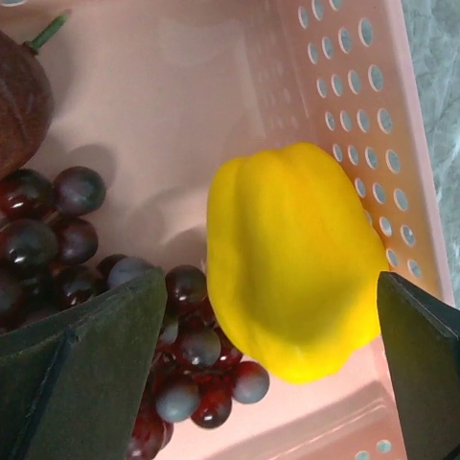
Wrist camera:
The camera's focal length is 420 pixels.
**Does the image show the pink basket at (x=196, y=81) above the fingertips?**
Yes.

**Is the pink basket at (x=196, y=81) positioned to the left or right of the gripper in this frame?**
Left, I think.

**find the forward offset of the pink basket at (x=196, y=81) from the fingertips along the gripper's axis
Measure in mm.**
90 millimetres in the pointing direction.

